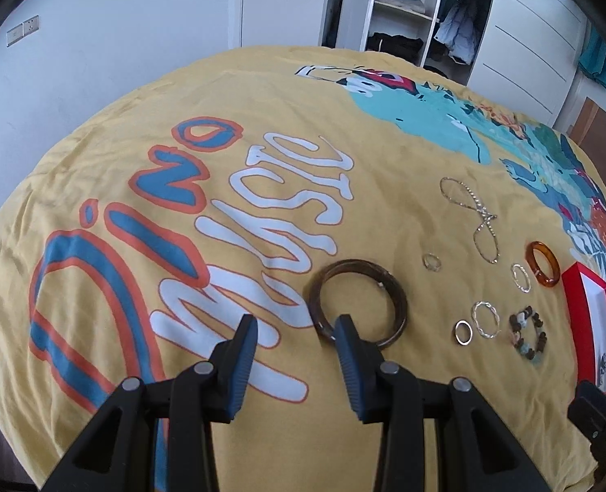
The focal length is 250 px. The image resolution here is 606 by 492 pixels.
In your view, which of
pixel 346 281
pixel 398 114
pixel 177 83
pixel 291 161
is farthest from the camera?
pixel 177 83

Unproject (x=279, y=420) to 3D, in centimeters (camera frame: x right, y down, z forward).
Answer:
(-1.3, 9.9, 11.8)

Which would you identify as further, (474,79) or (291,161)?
(474,79)

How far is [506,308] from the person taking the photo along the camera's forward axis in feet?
0.619

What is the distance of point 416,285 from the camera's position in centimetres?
19.2

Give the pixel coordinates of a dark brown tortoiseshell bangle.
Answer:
(357,302)

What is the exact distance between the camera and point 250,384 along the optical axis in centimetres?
12.8

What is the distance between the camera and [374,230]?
8.70 inches

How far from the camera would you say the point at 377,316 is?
0.171 metres

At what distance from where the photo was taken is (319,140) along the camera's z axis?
29.7cm

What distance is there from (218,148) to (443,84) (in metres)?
0.983

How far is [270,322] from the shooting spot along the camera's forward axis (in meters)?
0.154

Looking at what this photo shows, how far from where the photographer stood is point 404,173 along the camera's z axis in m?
0.285

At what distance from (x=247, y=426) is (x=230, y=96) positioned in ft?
1.503

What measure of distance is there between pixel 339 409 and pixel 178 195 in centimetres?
21.8

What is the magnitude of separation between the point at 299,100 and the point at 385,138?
0.516 ft

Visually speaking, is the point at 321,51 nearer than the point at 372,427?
No

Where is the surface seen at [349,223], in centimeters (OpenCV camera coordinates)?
(4.2, -2.0, 22.0)
